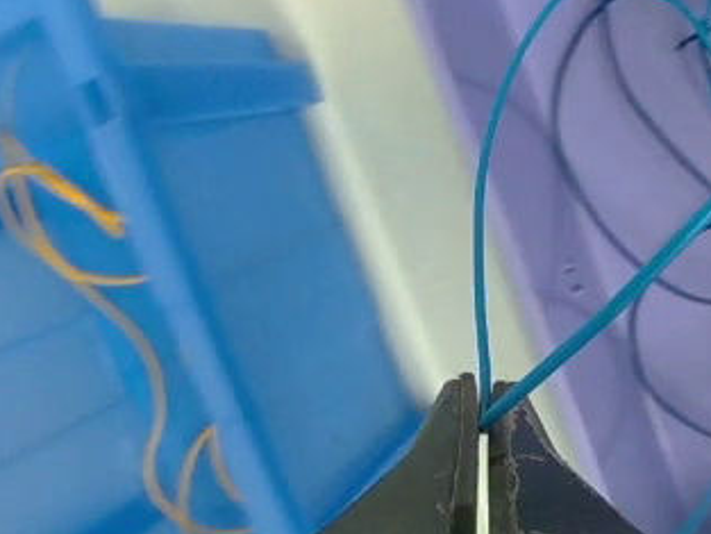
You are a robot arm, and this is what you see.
Question: What's the depth to the surface at (609, 385)?
1. 275 mm 2. 173 mm
Answer: 1. 275 mm

Question: How long would a straight line from the surface at (469, 496) to the surface at (169, 389) be?
1. 547 mm 2. 300 mm 3. 997 mm
Answer: 2. 300 mm

Question: how far the surface at (609, 385) from the surface at (312, 139)
1. 139 mm 2. 69 mm
Answer: 1. 139 mm

Question: how far between the surface at (405, 310) and the surface at (687, 121)
1. 122 mm 2. 178 mm
Answer: 1. 122 mm

Question: is the surface at (405, 310) nearer to camera compared to the surface at (687, 121)
1. Yes 2. No
Answer: 2. No

Question: Estimate depth: the surface at (469, 496).
1. 93 mm 2. 186 mm
Answer: 1. 93 mm

Question: What's the camera depth reading for the surface at (312, 139)?
1. 2202 mm 2. 621 mm 3. 1169 mm 4. 330 mm
Answer: 4. 330 mm

